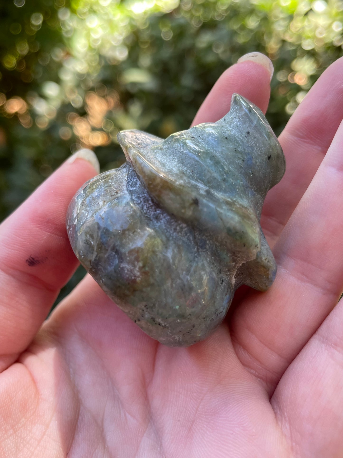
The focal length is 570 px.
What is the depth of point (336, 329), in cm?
12.1
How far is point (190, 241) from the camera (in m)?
0.117
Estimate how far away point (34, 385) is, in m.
0.127
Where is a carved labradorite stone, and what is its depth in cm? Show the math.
Location: (182, 222)
Endpoints: (125, 312), (255, 106)
Size in pixels = sqrt((255 - 125)^2 + (312 - 106)^2) = 244 px
Real size ≈ 5.0 cm
Distance = focal length * real size / size in pixels = 570 * 5.0 / 244 = 11.7 cm
